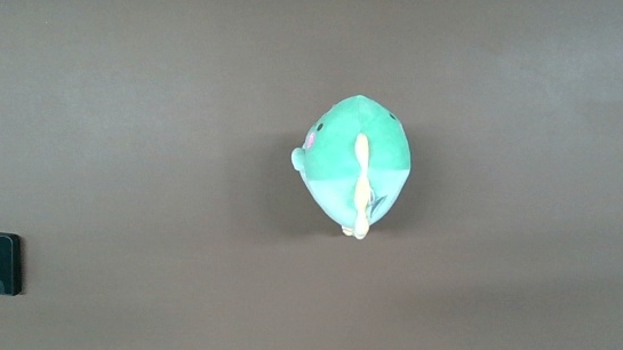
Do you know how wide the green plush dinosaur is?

10.8 centimetres

